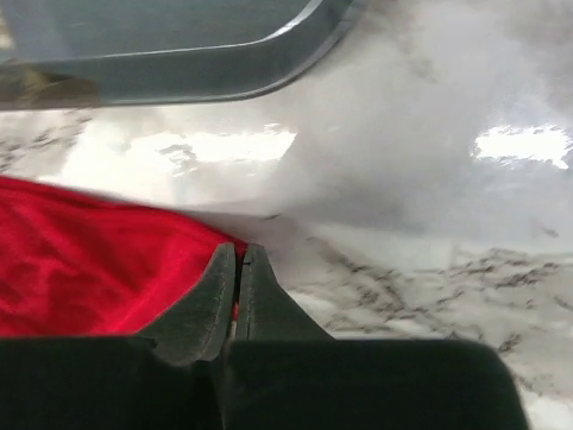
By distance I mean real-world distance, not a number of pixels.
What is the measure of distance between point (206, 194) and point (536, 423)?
15.0 centimetres

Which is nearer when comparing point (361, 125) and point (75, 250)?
point (361, 125)

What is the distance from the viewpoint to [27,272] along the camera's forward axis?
0.22m

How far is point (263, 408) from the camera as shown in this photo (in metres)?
0.03

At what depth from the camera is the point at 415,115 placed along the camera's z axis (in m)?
0.13

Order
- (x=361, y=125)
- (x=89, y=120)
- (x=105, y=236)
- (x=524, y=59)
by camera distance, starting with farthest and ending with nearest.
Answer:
(x=105, y=236), (x=89, y=120), (x=361, y=125), (x=524, y=59)

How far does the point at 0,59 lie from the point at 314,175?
11.8cm

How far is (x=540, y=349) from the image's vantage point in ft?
0.54

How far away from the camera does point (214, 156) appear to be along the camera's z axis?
0.16 meters

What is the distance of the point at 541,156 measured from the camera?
0.13m

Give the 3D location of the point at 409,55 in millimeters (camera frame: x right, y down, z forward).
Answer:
(33, -43, 125)

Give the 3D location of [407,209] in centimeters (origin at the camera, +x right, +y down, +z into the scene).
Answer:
(3.8, -0.2, 14.9)

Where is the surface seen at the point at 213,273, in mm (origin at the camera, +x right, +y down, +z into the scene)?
(-18, 14, 116)

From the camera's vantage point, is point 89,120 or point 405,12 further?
point 89,120

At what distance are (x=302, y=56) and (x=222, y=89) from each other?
23 millimetres

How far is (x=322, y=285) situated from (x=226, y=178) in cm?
5.3

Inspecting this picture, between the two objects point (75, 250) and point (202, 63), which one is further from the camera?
point (75, 250)

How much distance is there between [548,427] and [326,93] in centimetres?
14.9

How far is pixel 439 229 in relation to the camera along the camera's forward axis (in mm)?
150

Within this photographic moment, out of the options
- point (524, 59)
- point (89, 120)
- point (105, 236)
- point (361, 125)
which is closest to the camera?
point (524, 59)

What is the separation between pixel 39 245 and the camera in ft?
0.67

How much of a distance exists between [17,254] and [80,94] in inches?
4.46

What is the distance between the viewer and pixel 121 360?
3.6 centimetres
